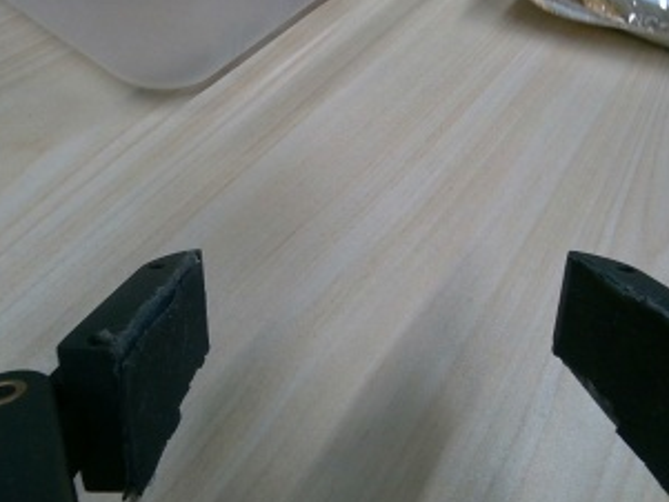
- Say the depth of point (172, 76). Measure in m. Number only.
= 0.159
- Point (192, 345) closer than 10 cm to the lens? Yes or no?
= Yes.
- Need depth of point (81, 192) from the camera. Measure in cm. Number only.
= 13.8
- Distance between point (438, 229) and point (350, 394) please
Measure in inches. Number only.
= 2.3
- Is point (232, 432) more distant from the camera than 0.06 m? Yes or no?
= Yes.
